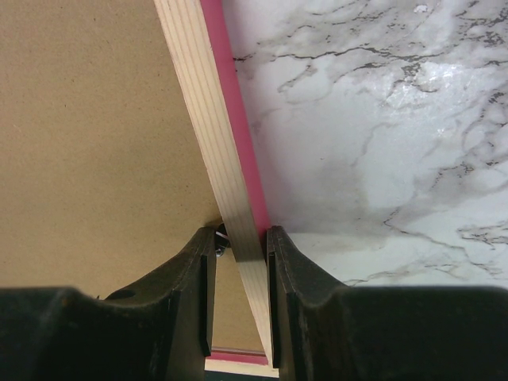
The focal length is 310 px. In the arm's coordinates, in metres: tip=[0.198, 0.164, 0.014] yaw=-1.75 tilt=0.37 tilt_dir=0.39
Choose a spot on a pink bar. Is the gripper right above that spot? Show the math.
Pink bar: at (256, 190)
Spot straight below the gripper: (243, 233)
Error right in the image: about 0.006 m
Error up in the image: about 0.023 m
Image right, in the arm's axes = (cos(yaw), sin(yaw)) = (cos(-1.75), sin(-1.75)) = (-0.178, -0.984)
Image up, in the arm's axes = (-sin(yaw), cos(yaw)) = (0.984, -0.178)
Move = error right * image right + error up * image up = 0.006 * (-0.178, -0.984) + 0.023 * (0.984, -0.178) = (0.022, -0.010) m
Goal = tip + move = (0.198, 0.164) + (0.022, -0.010) = (0.220, 0.154) m
Distance to move = sqrt(0.022^2 + (-0.010)^2) = 0.024 m
Lined up (within 0.02 m)? 0.024 >= 0.02, so no
